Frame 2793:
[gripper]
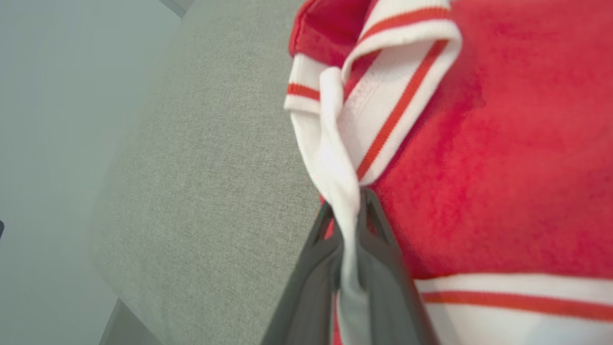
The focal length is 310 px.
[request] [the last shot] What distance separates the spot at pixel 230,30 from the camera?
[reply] 364 millimeters.
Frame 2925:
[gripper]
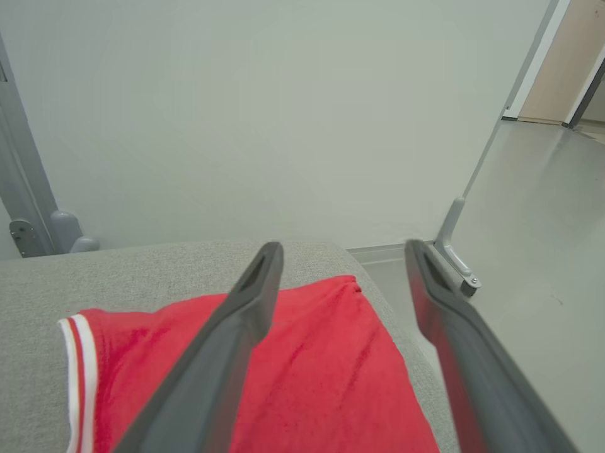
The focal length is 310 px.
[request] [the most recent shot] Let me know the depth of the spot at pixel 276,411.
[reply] 200 millimeters.
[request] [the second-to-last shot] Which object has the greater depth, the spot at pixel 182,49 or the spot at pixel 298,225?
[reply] The spot at pixel 182,49.
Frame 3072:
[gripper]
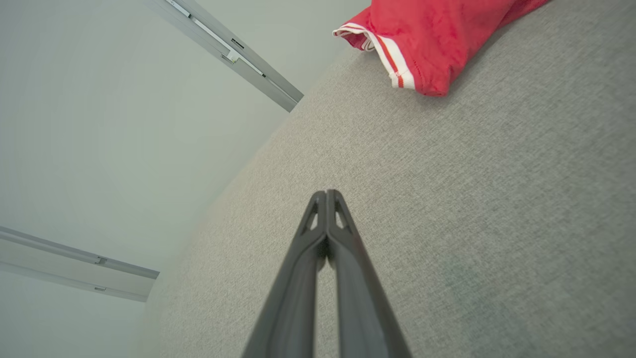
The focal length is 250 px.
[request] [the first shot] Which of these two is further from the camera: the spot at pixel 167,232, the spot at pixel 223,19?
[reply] The spot at pixel 223,19.
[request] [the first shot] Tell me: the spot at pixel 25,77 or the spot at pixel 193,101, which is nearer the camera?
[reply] The spot at pixel 193,101.
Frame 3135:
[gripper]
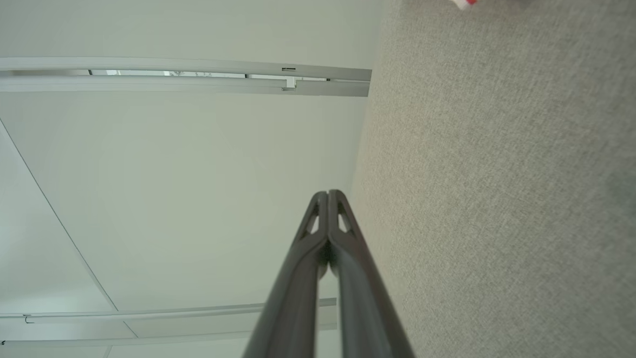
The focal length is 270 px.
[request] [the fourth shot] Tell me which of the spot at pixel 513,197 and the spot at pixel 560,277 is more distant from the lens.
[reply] The spot at pixel 513,197.
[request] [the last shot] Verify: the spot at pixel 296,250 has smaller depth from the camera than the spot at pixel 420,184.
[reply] Yes.
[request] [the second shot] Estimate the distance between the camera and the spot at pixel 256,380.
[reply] 211 millimeters.
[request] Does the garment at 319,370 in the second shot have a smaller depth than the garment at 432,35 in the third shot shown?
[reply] No.
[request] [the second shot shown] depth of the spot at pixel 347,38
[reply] 583 millimeters.
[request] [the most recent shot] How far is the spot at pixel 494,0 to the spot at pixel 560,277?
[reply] 162 millimeters.
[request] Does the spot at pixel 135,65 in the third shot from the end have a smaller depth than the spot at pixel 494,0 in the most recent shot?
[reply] No.
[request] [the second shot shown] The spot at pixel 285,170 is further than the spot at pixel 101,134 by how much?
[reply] 145 millimeters.
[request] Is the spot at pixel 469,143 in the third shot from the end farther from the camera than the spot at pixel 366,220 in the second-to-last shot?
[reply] Yes.
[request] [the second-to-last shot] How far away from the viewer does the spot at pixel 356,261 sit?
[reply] 70 millimeters.
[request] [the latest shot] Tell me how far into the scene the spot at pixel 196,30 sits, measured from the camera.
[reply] 625 millimeters.
